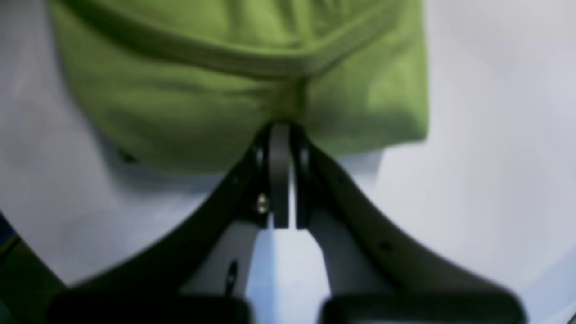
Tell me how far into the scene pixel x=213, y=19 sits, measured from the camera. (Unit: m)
0.114m
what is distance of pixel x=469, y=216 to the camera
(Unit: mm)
187mm
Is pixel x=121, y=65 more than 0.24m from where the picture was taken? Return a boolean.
False
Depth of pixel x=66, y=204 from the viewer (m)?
0.134m
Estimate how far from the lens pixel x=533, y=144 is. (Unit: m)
0.189m
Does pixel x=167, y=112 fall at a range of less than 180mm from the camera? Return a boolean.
True
